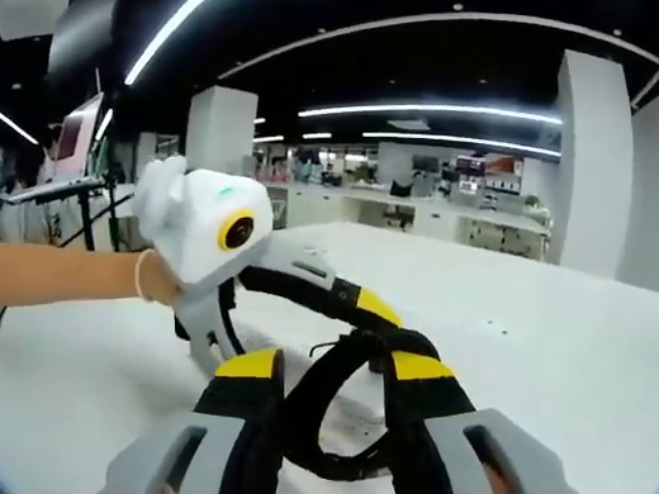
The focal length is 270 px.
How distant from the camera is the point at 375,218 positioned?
3.10 meters

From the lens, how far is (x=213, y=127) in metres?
3.94

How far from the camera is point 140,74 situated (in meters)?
2.94

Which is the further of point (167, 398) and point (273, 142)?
point (273, 142)

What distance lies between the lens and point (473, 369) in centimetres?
25.1

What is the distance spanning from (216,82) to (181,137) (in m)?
1.29

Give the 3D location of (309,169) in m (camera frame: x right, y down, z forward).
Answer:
(-0.333, -1.304, 4.354)

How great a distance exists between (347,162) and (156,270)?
505.8 cm

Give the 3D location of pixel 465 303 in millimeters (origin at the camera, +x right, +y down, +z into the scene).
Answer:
(238, 101, 421)

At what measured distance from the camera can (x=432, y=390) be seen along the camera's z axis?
0.242 ft

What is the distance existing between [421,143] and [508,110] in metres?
1.86

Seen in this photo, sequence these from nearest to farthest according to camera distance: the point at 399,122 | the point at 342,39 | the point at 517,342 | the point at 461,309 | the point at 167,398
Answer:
the point at 167,398 < the point at 517,342 < the point at 461,309 < the point at 342,39 < the point at 399,122

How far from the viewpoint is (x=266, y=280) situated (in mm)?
209

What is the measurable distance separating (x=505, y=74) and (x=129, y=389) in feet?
13.67

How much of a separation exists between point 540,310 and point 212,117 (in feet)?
15.84

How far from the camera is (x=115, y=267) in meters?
0.19

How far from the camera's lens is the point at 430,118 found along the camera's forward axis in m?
4.37

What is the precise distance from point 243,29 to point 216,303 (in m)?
3.72

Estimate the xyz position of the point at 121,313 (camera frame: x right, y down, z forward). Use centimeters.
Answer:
(-30.7, 10.1, 29.8)

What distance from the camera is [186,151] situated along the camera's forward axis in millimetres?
4218

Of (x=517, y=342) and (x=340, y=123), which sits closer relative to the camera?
(x=517, y=342)

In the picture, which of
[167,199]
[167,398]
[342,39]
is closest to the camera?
[167,199]

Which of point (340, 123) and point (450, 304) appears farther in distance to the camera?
point (340, 123)
